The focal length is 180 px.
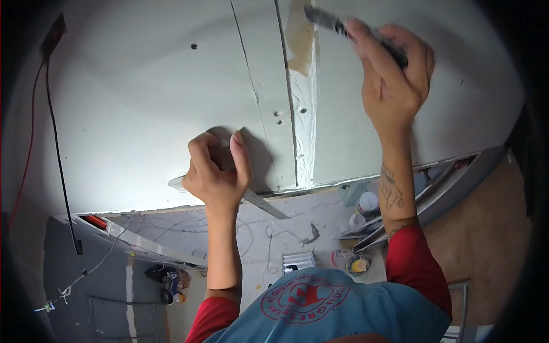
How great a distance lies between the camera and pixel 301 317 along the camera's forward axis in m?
0.220

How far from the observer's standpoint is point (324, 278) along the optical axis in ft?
1.281

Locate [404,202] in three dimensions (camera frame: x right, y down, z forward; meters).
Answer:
(0.249, 0.047, 0.250)

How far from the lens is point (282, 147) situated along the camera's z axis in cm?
26.2

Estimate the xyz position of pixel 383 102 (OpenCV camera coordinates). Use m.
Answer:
(0.117, -0.076, 0.139)

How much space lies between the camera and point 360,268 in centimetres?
154.0

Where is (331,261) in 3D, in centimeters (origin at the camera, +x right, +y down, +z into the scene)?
(90.0, 120.4, 219.7)

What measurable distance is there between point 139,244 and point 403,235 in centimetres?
148.0

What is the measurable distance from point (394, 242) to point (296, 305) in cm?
22.0

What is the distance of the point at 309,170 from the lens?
1.064 feet

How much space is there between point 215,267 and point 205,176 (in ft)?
0.722

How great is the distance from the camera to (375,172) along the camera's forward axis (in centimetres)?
33.6

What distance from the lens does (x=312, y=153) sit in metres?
0.287

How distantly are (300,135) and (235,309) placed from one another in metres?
0.367

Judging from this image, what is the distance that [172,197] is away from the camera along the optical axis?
395mm

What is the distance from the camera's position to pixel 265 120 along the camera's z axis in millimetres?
218

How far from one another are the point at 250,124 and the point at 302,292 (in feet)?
1.117
